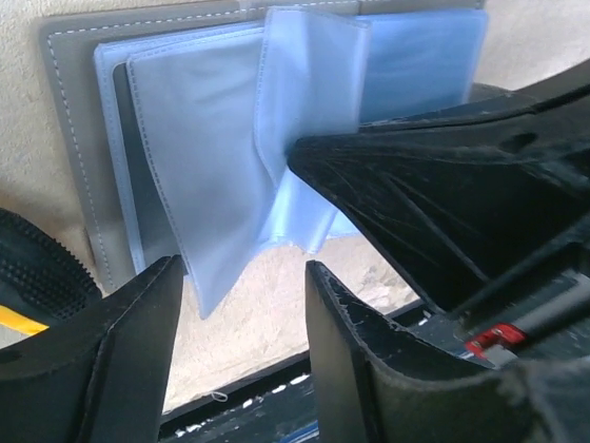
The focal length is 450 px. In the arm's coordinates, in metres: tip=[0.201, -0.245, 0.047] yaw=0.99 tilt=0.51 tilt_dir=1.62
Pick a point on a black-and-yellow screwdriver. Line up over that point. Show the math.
Black-and-yellow screwdriver: at (3, 268)
Spot straight below the gripper: (217, 228)
Error right in the image ~ -0.067 m
Error up in the image ~ 0.013 m (measured in the arm's xy plane; from this camera angle, the point appears below the landing spot)
Image right, in the arm's axes = (cos(yaw), sin(yaw)) = (cos(0.99), sin(0.99)) = (0.549, 0.836)
Image up, in the arm's axes = (-sin(yaw), cos(yaw)) = (-0.836, 0.549)
Move = error right * image right + error up * image up = -0.067 * (0.549, 0.836) + 0.013 * (-0.836, 0.549) = (-0.048, -0.049) m
New position = tip + move = (0.201, -0.245) + (-0.048, -0.049) = (0.153, -0.294) m
Distance to move = sqrt((-0.048)**2 + (-0.049)**2) = 0.069 m
Lined up before moving (within 0.02 m)? 0.069 >= 0.02, so no
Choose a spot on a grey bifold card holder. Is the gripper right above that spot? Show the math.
Grey bifold card holder: at (71, 34)
Spot straight below the gripper: (217, 228)
Error right in the image ~ -0.036 m
Error up in the image ~ 0.070 m
Image right, in the arm's axes = (cos(yaw), sin(yaw)) = (cos(0.99), sin(0.99)) = (0.549, 0.836)
Image up, in the arm's axes = (-sin(yaw), cos(yaw)) = (-0.836, 0.549)
Move = error right * image right + error up * image up = -0.036 * (0.549, 0.836) + 0.070 * (-0.836, 0.549) = (-0.078, 0.008) m
New position = tip + move = (0.201, -0.245) + (-0.078, 0.008) = (0.123, -0.237) m
Distance to move = sqrt((-0.078)**2 + 0.008**2) = 0.078 m
Lined up (within 0.02 m)? 0.078 >= 0.02, so no
